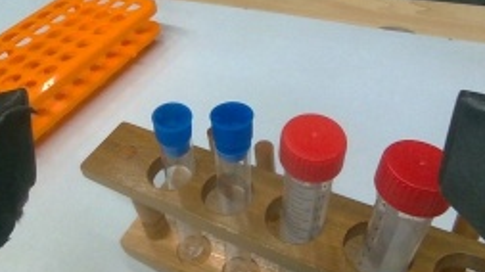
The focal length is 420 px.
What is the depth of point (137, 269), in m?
0.249
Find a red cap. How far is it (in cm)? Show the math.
Pixel: (407, 177)
Endpoints: (405, 140), (413, 214)
Apparent span = √((413 − 405)² + (214 − 140)²) = 74 px
True span ≈ 2.1 cm
Depth = focal length × true span ÷ apparent span = 420 × 2.1 ÷ 74 = 11.9 cm
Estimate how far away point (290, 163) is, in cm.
13.3
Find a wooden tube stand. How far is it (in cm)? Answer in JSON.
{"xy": [121, 163], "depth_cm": 20.1}
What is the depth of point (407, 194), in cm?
11.3
